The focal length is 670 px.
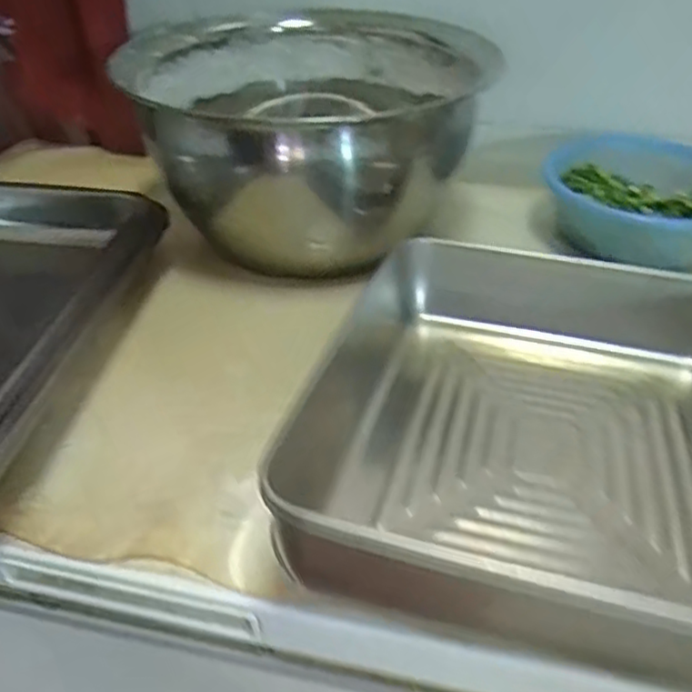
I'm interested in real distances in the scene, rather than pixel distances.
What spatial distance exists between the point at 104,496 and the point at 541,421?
0.266 meters

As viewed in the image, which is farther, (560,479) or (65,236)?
(65,236)

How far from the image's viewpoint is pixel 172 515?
15.37 inches

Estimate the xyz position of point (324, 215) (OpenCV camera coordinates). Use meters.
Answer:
(-0.017, -0.102, 0.526)

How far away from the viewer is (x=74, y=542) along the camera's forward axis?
1.225ft

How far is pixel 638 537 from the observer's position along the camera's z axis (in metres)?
0.333

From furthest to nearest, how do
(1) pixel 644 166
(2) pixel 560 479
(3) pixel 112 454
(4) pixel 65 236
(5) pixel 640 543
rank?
(1) pixel 644 166, (4) pixel 65 236, (3) pixel 112 454, (2) pixel 560 479, (5) pixel 640 543

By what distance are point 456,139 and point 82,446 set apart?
1.165 feet

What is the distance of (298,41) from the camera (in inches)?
25.68

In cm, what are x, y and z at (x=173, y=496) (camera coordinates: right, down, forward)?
(-10.2, 8.9, 40.0)

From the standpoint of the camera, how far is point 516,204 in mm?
670

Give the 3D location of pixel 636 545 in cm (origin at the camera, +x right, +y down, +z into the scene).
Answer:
(14.2, 9.7, 33.0)

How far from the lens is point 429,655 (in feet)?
1.124

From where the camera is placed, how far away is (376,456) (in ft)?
1.199

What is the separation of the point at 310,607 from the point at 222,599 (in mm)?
47

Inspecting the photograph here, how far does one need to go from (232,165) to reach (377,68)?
272 mm

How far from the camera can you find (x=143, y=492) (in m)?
0.400

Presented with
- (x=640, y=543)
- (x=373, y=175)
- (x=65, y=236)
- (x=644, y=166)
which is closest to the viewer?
(x=640, y=543)

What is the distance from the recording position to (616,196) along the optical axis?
65.0 centimetres

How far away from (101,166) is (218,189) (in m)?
0.296

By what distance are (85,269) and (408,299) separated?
0.944ft

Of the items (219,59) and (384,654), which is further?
(219,59)

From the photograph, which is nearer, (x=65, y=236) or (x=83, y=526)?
(x=83, y=526)
